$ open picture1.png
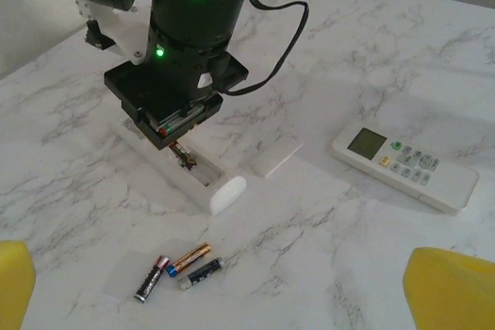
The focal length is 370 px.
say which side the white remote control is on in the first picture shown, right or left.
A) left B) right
B
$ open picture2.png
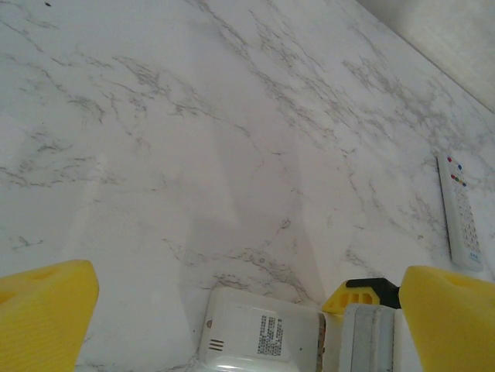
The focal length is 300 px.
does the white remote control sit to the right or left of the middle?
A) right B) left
A
